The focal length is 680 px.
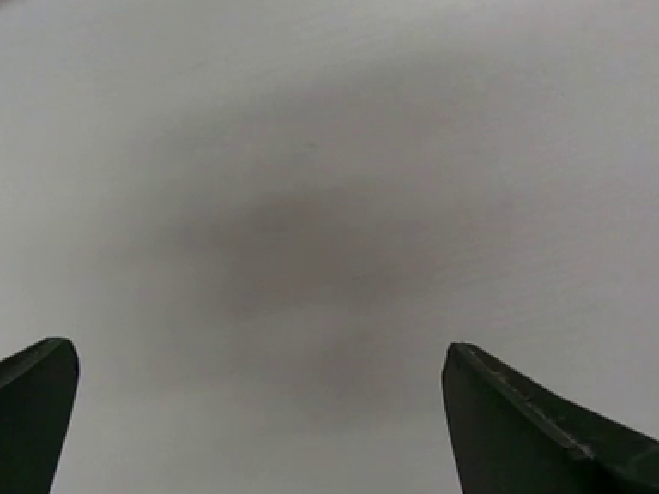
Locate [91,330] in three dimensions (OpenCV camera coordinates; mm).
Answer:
(-101, 35, 279)

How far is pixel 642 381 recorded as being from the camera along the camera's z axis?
282 millimetres

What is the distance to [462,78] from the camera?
0.233 metres

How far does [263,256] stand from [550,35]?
0.414ft

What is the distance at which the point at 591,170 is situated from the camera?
246 millimetres

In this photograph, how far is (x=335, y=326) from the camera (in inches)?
10.82

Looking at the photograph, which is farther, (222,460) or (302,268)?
(222,460)

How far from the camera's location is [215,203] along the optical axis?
254mm

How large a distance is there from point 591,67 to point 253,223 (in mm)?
129

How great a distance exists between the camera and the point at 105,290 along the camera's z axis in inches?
10.66

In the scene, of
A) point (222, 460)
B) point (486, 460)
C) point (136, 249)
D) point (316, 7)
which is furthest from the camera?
point (222, 460)

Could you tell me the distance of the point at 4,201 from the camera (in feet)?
0.838

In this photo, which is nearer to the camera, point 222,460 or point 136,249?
point 136,249

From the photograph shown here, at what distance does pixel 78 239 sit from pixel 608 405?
0.229 m

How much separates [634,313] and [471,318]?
62 mm

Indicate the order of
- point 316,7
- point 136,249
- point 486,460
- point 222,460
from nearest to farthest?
point 486,460, point 316,7, point 136,249, point 222,460

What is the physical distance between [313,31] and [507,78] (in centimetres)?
6.7

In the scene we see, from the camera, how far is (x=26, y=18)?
0.745ft

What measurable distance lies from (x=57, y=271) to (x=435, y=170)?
0.508ft

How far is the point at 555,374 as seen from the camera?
28.2cm

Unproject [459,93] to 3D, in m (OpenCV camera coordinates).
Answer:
(0.044, -0.052, 0.236)

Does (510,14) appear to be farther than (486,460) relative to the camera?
Yes

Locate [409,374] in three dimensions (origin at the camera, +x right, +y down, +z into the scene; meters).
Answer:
(0.033, 0.054, 0.284)
